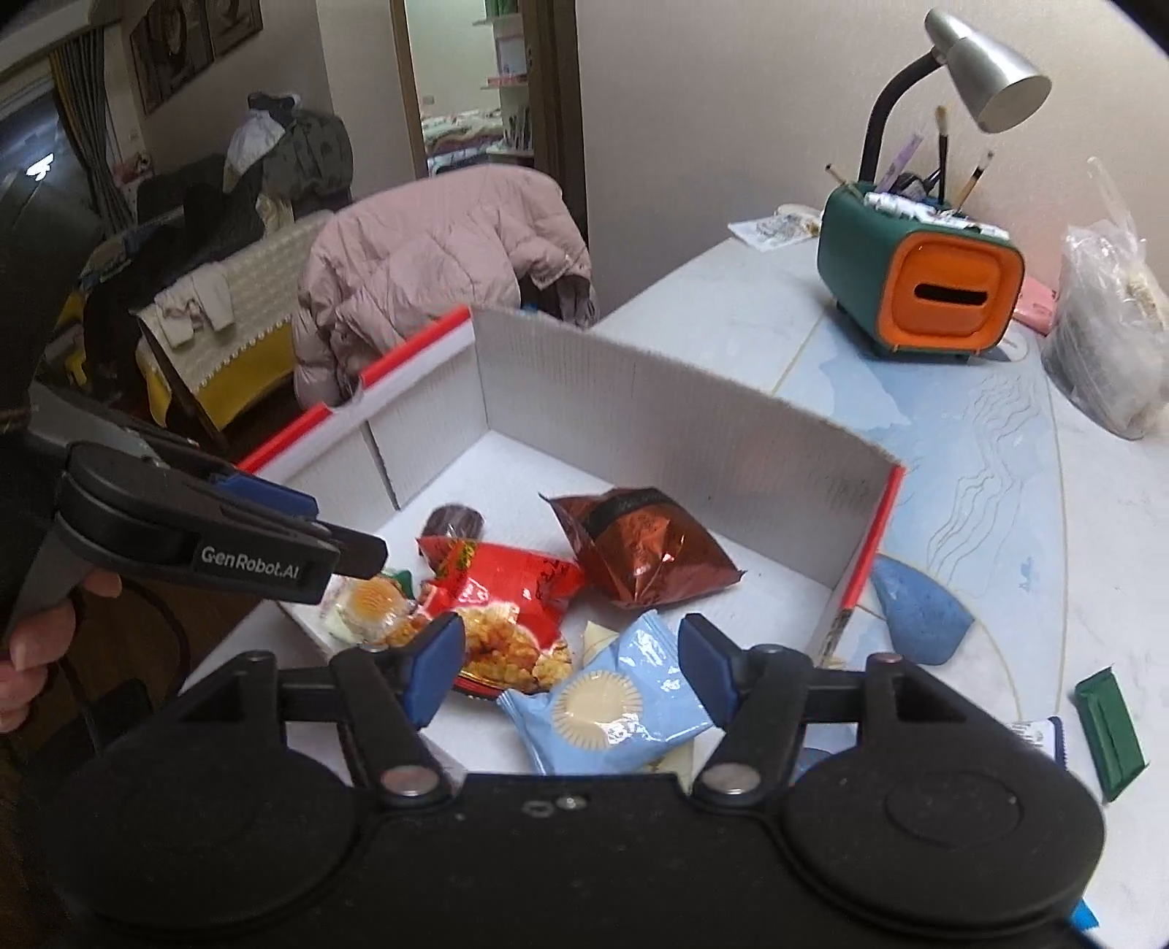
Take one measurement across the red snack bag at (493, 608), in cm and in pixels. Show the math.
True size ≈ 7.1 cm
Endpoints: (481, 695), (503, 546)
Size in pixels = √((503 - 481)² + (695 - 546)²) = 151 px
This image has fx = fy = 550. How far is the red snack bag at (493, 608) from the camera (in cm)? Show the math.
Depth = focal length · true size / size in pixels = 550 · 7.1 / 151 = 25.9 cm
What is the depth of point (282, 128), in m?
1.279
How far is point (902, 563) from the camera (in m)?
0.305
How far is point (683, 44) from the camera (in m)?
0.732
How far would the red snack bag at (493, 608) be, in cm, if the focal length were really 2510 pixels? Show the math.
Depth = focal length · true size / size in pixels = 2510 · 7.1 / 151 = 118.0 cm
